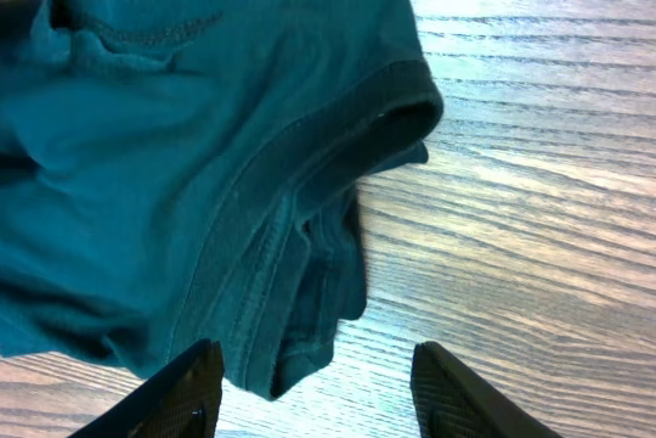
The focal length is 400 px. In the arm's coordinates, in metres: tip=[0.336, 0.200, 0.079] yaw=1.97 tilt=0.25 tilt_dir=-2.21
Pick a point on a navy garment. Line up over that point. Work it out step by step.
Navy garment: at (199, 116)
Spot straight below the gripper: (341, 257)
Offset right in the picture ≈ -0.064 m
Offset up in the picture ≈ 0.060 m
Picture right, in the arm's axes = (cos(yaw), sin(yaw)) = (cos(1.97), sin(1.97)) = (-0.389, 0.921)
Picture up, in the arm's axes = (-sin(yaw), cos(yaw)) = (-0.921, -0.389)
Move = offset right × picture right + offset up × picture up = -0.064 × (-0.389, 0.921) + 0.060 × (-0.921, -0.389) = (-0.030, -0.082) m
Goal = tip + move = (0.336, 0.200) + (-0.030, -0.082) = (0.306, 0.118) m
Distance to move = √((-0.030)² + (-0.082)²) = 0.087 m
Lined up already (within 0.02 m)? 0.087 ≥ 0.02, so no
